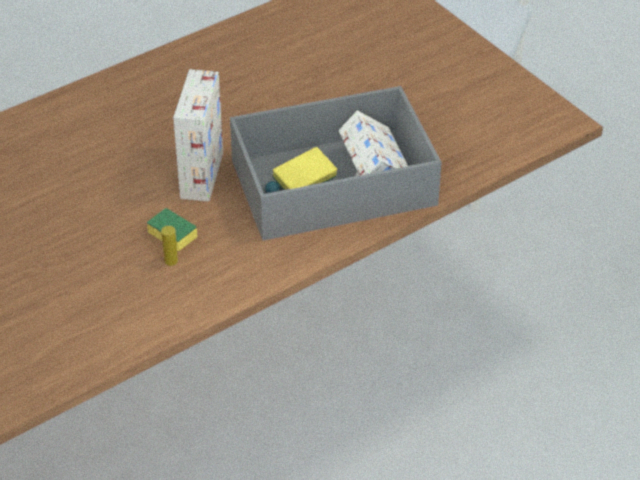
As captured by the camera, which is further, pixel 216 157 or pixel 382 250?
pixel 382 250

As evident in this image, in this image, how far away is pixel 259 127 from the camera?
3.217m

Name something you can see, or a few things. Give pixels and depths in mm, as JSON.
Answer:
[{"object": "cylinder", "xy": [169, 245], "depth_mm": 2996}, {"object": "sponge", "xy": [305, 170], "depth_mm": 3166}]

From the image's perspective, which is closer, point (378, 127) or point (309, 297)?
point (378, 127)

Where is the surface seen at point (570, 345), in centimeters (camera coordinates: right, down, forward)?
(65.3, 27.5, 394.4)

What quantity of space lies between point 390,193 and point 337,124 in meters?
0.255

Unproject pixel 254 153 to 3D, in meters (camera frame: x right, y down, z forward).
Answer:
(-0.141, -0.187, 3.263)

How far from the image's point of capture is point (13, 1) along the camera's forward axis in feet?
16.557

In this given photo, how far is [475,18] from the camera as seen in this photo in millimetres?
4202

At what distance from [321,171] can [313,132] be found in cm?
13.7

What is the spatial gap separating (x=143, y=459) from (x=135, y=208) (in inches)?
31.22

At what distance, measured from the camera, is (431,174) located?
309.8 cm

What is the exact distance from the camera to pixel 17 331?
2.908m

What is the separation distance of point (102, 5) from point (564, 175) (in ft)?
5.480

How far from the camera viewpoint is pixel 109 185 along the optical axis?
3.209 meters

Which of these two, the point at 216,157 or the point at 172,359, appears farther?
the point at 172,359

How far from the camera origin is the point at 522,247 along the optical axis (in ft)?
13.800

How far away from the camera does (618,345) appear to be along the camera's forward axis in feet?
12.940
